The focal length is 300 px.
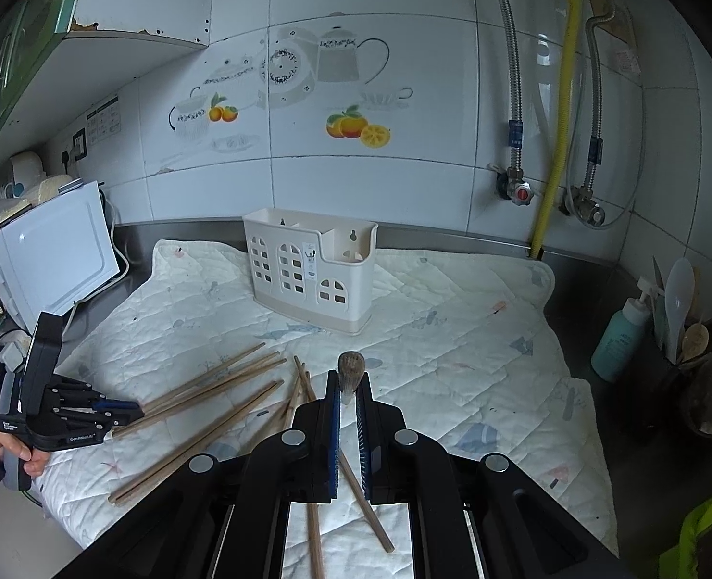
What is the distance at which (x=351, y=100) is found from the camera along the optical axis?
387mm

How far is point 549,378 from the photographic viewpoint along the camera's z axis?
1.023 ft

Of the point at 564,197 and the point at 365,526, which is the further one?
the point at 564,197

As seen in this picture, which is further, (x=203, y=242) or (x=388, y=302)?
(x=203, y=242)

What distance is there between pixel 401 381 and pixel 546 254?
12.58 inches

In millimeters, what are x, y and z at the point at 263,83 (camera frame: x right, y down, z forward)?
(-147, -345, 388)

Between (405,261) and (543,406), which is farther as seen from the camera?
(405,261)

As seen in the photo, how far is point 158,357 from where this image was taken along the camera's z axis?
0.34m

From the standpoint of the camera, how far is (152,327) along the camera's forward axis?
39.4 cm

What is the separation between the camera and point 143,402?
267mm

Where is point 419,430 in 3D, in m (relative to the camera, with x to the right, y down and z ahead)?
(0.065, 0.139, 0.267)

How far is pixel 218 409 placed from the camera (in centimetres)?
27.8

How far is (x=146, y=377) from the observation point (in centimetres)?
30.2

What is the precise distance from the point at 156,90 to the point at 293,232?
0.48 meters

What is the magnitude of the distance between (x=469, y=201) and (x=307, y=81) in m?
0.32

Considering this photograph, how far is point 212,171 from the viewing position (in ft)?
1.58

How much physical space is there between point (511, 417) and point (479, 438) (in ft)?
0.17

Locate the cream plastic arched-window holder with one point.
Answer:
(296, 268)
